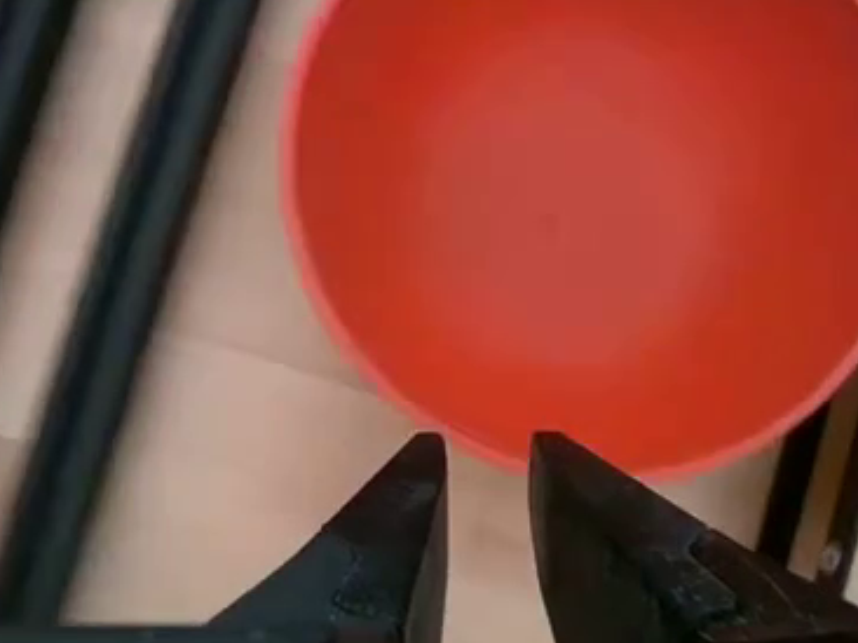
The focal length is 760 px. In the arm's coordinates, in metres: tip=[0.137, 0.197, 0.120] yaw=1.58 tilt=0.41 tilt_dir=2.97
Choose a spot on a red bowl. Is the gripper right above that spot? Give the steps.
Red bowl: at (605, 181)
Where the gripper would land: (433, 435)
Gap right in the image ≈ 0.049 m
Gap up in the image ≈ 0.071 m
Image right, in the arm's axes = (cos(yaw), sin(yaw)) = (cos(1.58), sin(1.58)) = (-0.009, 1.000)
Image up, in the arm's axes = (-sin(yaw), cos(yaw)) = (-1.000, -0.009)
Move = gap right × image right + gap up × image up = 0.049 × (-0.009, 1.000) + 0.071 × (-1.000, -0.009) = (-0.071, 0.048) m
New position = tip + move = (0.137, 0.197) + (-0.071, 0.048) = (0.066, 0.245) m
Distance to move = √((-0.071)² + 0.048²) = 0.086 m
Lined up (within 0.02 m)? 0.086 ≥ 0.02, so no
